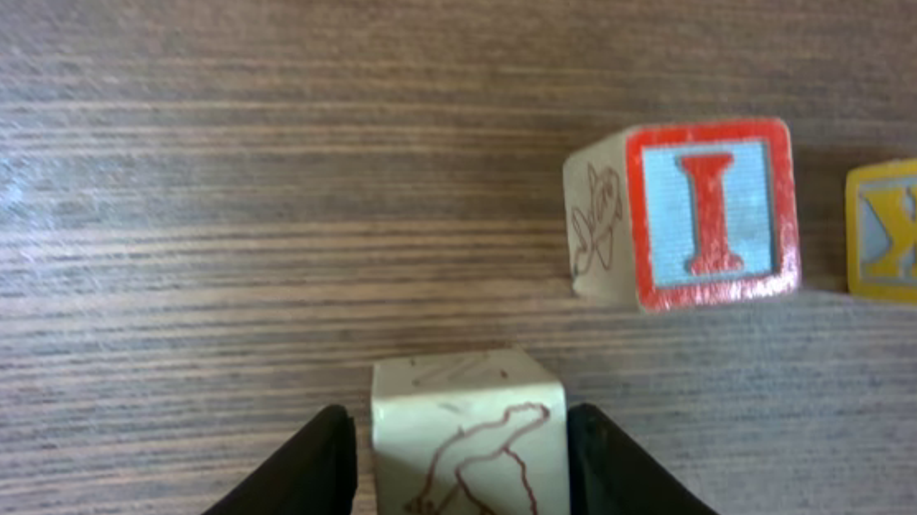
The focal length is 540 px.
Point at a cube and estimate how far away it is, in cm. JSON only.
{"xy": [470, 408], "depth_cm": 8.2}
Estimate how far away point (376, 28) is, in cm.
11.3
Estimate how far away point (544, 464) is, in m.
0.083
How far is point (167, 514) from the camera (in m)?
0.107
